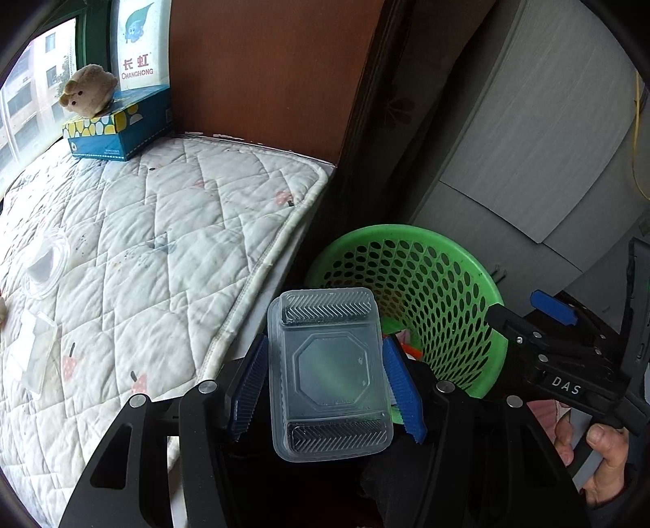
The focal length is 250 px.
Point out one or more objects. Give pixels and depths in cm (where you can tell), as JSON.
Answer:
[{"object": "quilted mattress", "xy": [162, 227], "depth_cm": 21.8}, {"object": "clear plastic tray", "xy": [327, 373]}]

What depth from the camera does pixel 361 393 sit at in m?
0.113

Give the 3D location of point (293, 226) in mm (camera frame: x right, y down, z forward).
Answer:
(-30, -50, 244)

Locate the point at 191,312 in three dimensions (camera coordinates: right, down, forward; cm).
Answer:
(-10.6, 2.9, 17.9)

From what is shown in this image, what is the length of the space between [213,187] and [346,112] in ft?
0.601

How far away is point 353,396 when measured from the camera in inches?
4.42

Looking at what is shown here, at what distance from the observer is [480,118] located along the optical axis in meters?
0.354

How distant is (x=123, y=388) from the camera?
134 mm

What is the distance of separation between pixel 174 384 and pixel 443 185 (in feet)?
2.011

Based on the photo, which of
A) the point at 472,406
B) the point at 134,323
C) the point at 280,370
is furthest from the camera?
the point at 134,323

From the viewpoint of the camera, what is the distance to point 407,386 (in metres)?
0.080

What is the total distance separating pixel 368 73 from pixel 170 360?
1.131 feet

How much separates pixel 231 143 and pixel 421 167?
0.500m

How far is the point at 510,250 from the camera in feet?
1.914

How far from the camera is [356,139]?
301 mm

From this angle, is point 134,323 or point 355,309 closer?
point 355,309

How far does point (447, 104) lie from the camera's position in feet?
1.469

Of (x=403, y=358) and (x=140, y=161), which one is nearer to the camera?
(x=403, y=358)
